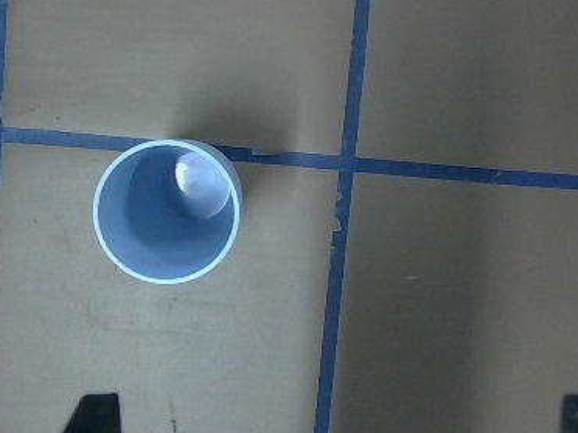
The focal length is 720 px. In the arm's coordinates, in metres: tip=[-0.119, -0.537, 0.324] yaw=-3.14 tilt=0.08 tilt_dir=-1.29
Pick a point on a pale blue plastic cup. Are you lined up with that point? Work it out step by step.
Pale blue plastic cup: pixel (165, 213)
Going straight down, the gripper lands at: (312, 220)
Gap right in the image ≈ -0.098 m
Gap up in the image ≈ 0.008 m
Image right, in the arm's axes = (cos(yaw), sin(yaw)) = (cos(-3.14), sin(-3.14)) = (-1.000, -0.002)
Image up, in the arm's axes = (-sin(yaw), cos(yaw)) = (0.002, -1.000)
Move = gap right · image right + gap up · image up = -0.098 · (-1.000, -0.002) + 0.008 · (0.002, -1.000) = (0.098, -0.008) m
New position = tip + move = (-0.119, -0.537) + (0.098, -0.008) = (-0.021, -0.545) m
Length of the move = √(0.098² + (-0.008)²) = 0.098 m
Lined up (within 0.02 m)? 0.098 ≥ 0.02, so no
